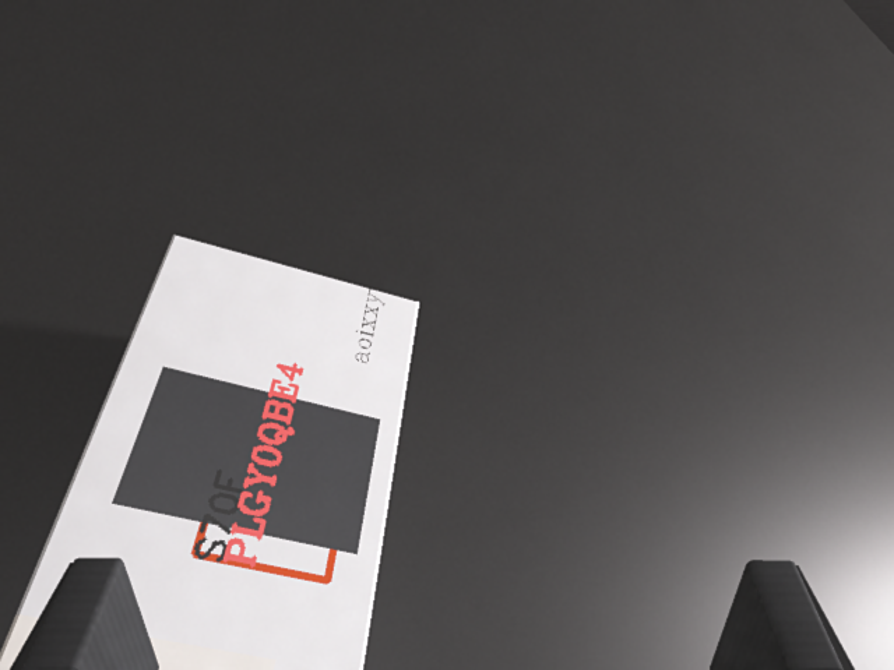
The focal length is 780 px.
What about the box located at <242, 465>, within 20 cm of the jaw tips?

Yes

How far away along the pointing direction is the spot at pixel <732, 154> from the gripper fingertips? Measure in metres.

Estimated 0.351 m.

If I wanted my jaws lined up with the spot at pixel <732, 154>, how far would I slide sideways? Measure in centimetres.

Roughly 16.6 cm right.

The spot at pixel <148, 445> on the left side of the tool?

Yes

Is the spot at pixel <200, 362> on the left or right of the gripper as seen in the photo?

Left for the spot at pixel <200, 362>.

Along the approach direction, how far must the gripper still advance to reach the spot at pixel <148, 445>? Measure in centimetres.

Something like 6.9 cm.

